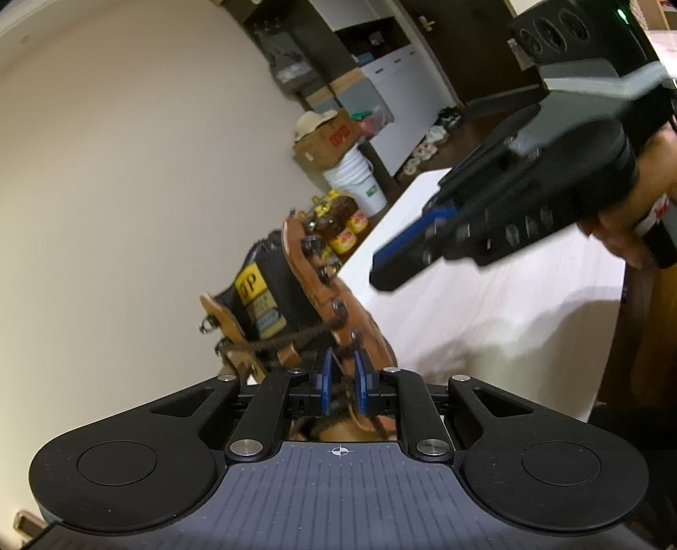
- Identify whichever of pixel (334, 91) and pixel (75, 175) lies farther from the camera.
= pixel (334, 91)
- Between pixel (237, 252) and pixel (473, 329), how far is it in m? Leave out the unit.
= 1.80
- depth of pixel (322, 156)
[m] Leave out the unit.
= 2.00
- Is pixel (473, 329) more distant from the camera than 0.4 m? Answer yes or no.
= No.
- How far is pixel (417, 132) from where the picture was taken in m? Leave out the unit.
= 2.55
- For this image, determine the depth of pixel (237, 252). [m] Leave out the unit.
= 1.90
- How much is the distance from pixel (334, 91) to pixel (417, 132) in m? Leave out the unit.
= 0.83
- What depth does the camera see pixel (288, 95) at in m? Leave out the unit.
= 2.10
